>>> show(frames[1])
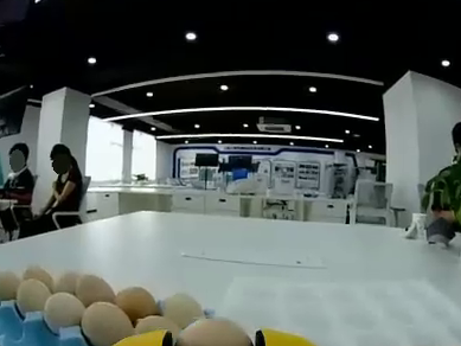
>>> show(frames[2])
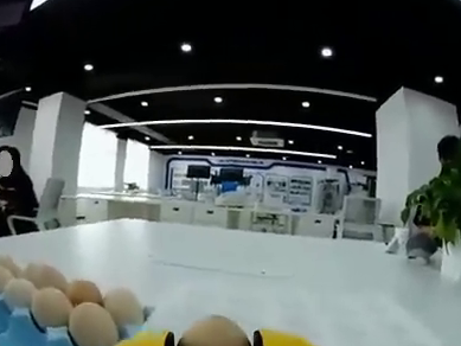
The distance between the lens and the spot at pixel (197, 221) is 9.3 feet.
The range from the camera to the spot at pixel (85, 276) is 1.1 feet.
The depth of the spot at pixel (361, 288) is 1.3 feet.
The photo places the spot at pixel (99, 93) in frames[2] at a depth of 14.5 feet.
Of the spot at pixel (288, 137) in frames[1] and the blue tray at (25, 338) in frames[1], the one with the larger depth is the spot at pixel (288, 137) in frames[1].
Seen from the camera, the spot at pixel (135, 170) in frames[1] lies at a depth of 19.6 feet.
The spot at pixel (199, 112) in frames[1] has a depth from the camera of 19.1 feet.
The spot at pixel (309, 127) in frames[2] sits 17.5 feet from the camera.
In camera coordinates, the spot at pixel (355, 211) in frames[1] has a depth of 8.3 feet.
